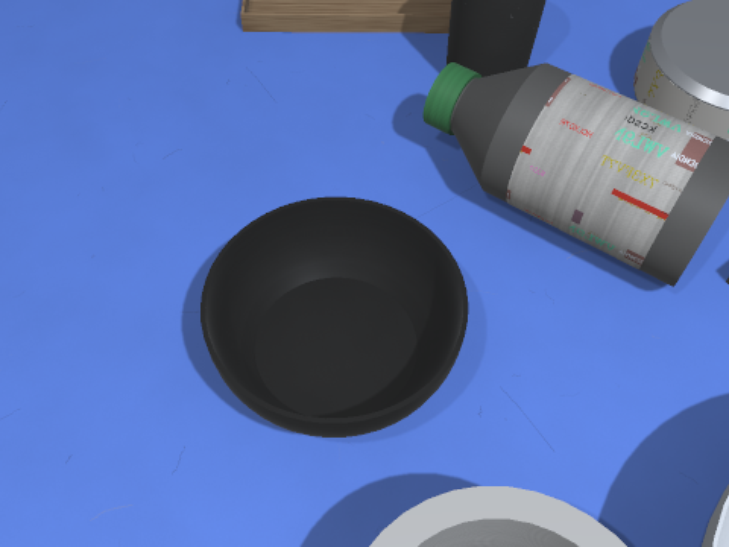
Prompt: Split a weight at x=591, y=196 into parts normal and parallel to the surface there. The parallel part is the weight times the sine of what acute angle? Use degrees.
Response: 66

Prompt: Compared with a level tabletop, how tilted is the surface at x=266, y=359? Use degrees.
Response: 0

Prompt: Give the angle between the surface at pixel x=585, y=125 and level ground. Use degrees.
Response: 21

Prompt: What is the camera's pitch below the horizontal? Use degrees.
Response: 55

